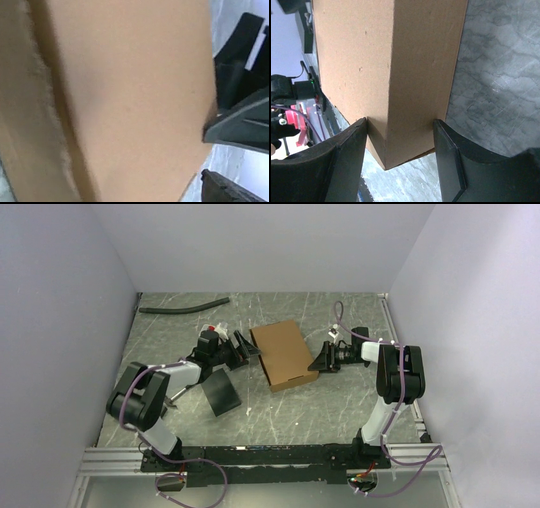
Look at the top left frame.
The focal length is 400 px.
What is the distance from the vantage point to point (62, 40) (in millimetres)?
162

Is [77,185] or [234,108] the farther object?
[234,108]

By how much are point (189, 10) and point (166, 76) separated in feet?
0.179

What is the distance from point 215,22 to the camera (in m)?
0.517

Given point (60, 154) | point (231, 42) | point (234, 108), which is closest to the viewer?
point (60, 154)

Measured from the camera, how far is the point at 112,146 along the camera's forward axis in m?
0.202

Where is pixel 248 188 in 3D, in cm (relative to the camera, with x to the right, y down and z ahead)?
(21.9, 17.0, 78.9)

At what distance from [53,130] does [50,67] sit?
29 mm

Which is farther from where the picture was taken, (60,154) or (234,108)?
(234,108)

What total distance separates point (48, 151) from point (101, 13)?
0.218ft

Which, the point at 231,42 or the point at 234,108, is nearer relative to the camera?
the point at 234,108

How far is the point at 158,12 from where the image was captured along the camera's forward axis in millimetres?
237

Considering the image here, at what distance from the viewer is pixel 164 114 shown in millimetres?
256

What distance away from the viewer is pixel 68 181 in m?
0.184

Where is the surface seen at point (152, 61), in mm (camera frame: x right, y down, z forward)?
(10, -22, 236)

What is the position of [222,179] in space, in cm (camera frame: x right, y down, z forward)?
(2.8, 2.5, 13.1)

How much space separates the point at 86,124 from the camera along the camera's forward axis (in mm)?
182

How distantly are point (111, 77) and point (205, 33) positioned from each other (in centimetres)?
13.7

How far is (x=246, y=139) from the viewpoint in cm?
35.3

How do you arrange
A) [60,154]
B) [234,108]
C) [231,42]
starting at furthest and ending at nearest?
[231,42]
[234,108]
[60,154]

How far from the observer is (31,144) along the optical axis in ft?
0.620

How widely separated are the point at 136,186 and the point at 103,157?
0.138 feet

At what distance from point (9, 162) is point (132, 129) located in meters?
0.070
